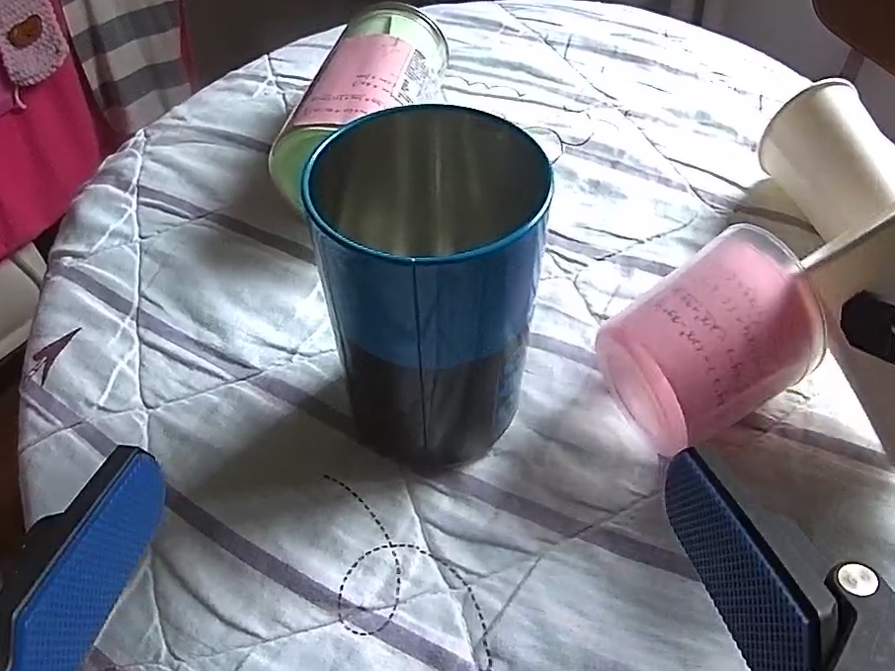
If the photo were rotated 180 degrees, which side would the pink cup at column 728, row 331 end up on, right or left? left
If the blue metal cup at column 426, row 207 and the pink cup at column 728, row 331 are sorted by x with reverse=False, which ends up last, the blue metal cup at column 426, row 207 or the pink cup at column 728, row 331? the pink cup
